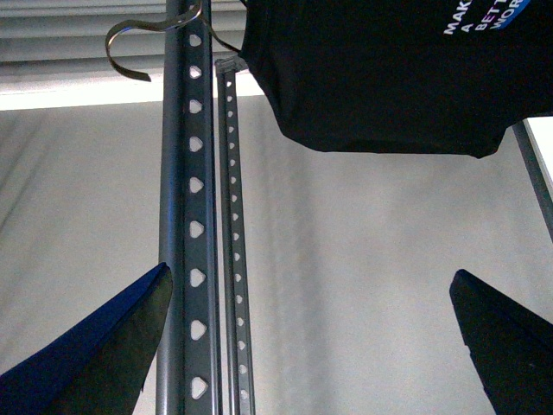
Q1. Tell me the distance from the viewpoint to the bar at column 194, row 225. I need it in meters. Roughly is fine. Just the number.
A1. 0.39

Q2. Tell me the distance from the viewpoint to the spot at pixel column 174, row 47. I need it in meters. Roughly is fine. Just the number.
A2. 0.43

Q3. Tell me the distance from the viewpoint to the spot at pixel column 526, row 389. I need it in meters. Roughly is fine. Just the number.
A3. 0.07

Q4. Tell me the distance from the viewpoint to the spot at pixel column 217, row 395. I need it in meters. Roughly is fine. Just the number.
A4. 0.33

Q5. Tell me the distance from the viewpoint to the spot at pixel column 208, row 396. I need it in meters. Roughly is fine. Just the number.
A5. 0.33

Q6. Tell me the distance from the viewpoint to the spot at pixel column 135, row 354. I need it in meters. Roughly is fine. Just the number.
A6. 0.08

